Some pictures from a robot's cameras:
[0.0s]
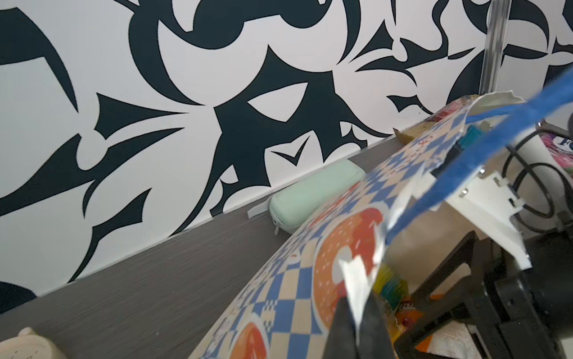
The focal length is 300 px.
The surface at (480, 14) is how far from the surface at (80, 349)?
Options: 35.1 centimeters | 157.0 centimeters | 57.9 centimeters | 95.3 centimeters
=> 95.3 centimeters
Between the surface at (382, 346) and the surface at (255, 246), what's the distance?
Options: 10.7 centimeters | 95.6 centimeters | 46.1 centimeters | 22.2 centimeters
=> 46.1 centimeters
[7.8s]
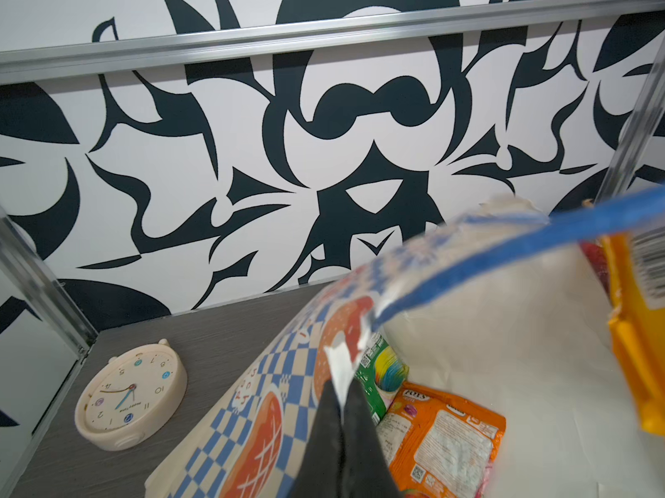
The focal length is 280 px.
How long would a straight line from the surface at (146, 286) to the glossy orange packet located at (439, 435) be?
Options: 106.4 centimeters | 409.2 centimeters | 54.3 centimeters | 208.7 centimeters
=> 54.3 centimeters
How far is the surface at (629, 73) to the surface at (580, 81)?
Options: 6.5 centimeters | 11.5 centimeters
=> 11.5 centimeters
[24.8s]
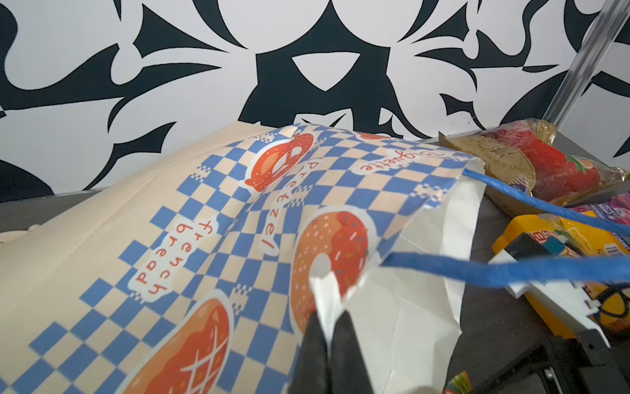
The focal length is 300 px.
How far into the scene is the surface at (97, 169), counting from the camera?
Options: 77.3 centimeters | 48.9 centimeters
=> 48.9 centimeters
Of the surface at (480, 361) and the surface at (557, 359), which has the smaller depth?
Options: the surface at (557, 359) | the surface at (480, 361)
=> the surface at (557, 359)
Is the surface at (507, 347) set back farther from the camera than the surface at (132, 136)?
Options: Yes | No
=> No
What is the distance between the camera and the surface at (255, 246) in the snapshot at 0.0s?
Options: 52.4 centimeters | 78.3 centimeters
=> 52.4 centimeters
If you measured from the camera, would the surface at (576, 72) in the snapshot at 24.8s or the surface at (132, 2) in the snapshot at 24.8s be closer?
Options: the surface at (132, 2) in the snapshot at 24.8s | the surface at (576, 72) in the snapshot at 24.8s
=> the surface at (132, 2) in the snapshot at 24.8s
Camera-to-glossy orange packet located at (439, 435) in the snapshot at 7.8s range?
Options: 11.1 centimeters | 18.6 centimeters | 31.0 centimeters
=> 31.0 centimeters
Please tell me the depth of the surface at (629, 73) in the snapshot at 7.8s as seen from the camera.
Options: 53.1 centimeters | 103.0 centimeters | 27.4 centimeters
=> 53.1 centimeters
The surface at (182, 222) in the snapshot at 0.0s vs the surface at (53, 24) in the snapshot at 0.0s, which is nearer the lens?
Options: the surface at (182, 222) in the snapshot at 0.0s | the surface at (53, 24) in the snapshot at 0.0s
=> the surface at (53, 24) in the snapshot at 0.0s
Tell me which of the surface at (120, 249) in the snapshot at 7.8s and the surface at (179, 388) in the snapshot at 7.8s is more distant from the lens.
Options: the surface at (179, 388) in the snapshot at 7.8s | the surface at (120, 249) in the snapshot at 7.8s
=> the surface at (120, 249) in the snapshot at 7.8s
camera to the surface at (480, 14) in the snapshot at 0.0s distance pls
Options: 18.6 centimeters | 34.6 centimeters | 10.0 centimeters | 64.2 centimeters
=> 64.2 centimeters
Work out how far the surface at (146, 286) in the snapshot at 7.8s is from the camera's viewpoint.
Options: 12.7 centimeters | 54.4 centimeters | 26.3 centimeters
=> 54.4 centimeters
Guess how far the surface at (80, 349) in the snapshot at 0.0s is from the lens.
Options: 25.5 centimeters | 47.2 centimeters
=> 47.2 centimeters
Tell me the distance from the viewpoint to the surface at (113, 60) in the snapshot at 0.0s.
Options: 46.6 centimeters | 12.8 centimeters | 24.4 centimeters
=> 46.6 centimeters
